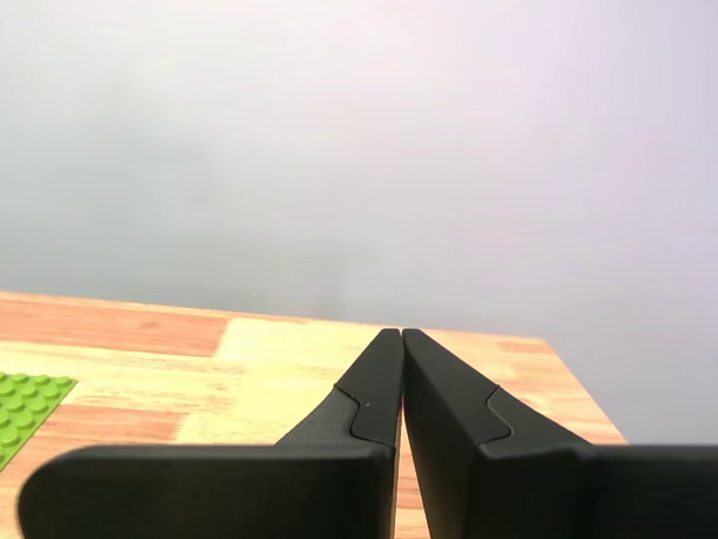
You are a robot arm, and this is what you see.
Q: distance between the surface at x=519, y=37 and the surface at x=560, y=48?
86 mm.
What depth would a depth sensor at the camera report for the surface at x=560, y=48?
895 mm.
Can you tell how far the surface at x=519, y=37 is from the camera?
887 mm.
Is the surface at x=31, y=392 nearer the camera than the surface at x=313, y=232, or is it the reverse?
The surface at x=31, y=392.
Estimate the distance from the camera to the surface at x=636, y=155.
972 mm.
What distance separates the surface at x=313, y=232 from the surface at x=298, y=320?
528 mm.
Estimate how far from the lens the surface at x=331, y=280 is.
1074 mm.
